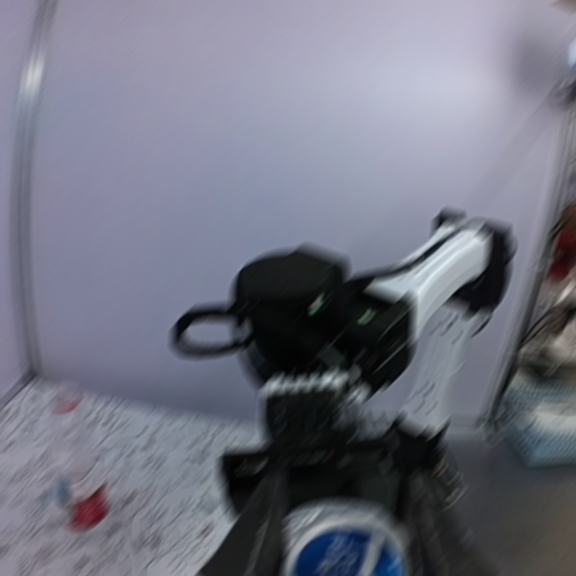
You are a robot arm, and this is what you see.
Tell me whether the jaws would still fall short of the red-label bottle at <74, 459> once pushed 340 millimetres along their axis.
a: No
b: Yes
a: No
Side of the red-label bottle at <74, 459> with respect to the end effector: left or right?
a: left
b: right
a: left
